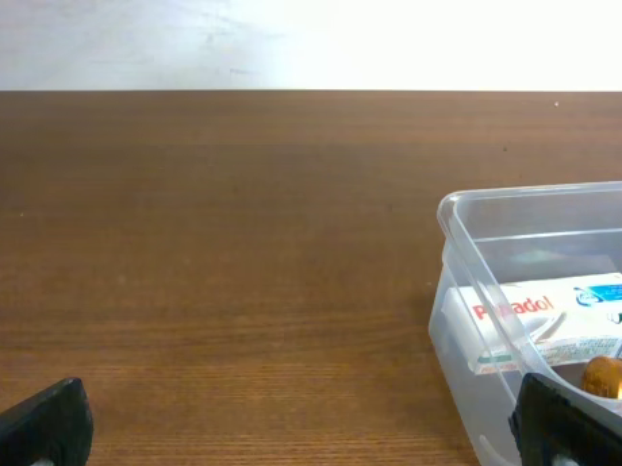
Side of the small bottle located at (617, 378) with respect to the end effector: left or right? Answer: I'd say right.
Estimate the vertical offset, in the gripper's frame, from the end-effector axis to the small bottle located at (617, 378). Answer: You'd move 8.7 centimetres down.
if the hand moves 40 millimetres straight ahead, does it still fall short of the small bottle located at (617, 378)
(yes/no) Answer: Yes
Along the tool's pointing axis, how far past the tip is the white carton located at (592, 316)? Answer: Around 14.1 centimetres forward.
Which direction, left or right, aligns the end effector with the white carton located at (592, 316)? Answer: I'm going with right.
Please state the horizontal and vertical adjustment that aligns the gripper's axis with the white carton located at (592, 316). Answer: Move the gripper 16.8 centimetres right and 7.9 centimetres down.
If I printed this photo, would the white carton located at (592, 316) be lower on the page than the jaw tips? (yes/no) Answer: No.
